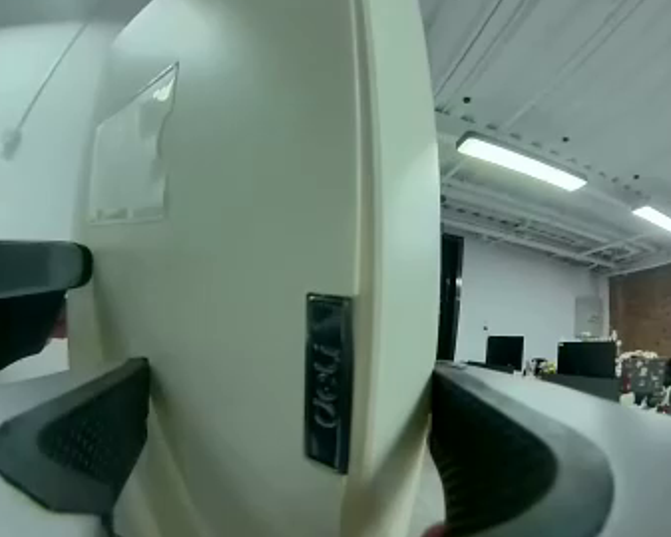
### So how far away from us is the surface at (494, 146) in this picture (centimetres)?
It's about 183 cm away.

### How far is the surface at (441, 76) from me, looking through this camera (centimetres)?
Maybe 178 cm.

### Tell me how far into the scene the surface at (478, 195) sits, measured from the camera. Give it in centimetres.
334 cm.

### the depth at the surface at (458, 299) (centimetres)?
The surface at (458, 299) sits about 449 cm away.

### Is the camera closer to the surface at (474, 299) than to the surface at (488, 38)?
no

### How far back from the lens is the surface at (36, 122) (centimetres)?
I'd estimate 84 cm.

